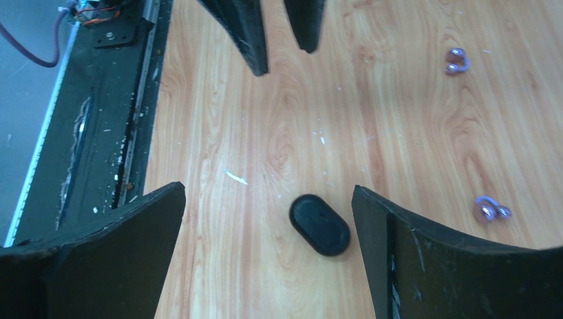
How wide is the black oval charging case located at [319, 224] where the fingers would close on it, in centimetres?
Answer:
3.8 centimetres
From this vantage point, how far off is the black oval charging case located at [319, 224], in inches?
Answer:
10.5 inches
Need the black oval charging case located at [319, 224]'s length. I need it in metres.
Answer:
0.065 metres
